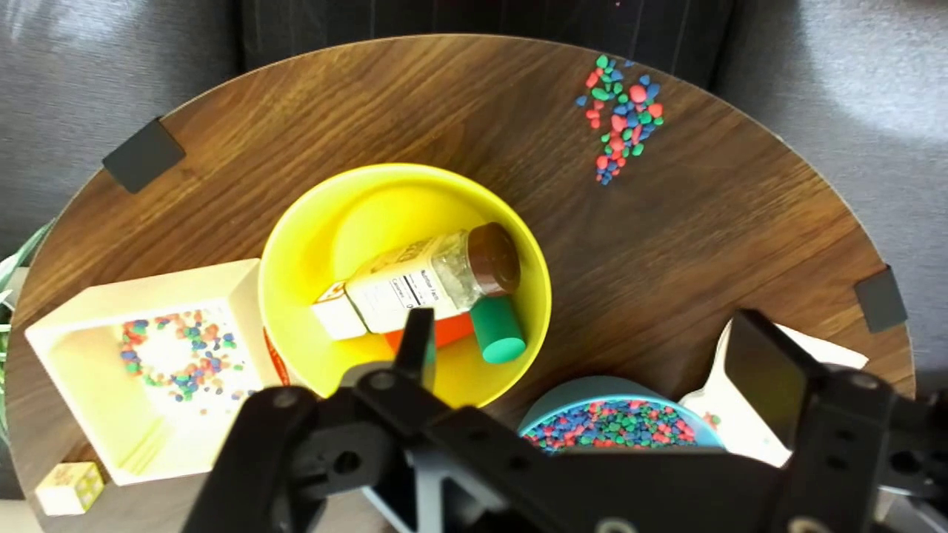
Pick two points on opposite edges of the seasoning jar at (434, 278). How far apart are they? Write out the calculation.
Physical size ≈ 14.3 cm
Edge pixels: (314, 310), (518, 257)
Size in pixels = √((518 - 314)² + (310 - 257)²) = 211 px
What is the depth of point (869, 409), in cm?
10.2
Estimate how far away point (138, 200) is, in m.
0.369
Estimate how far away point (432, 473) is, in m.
0.093
